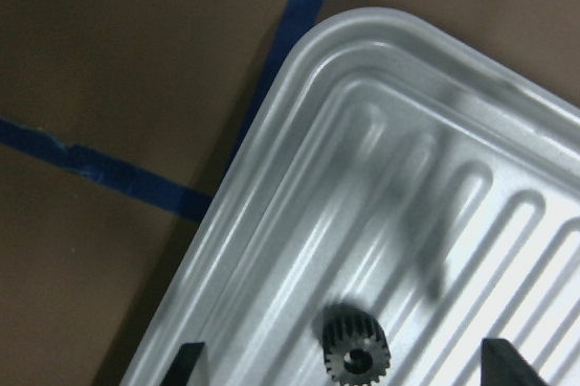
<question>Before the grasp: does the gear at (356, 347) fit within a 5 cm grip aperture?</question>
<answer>yep</answer>
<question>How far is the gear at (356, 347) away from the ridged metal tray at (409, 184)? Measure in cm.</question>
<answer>5.5 cm</answer>
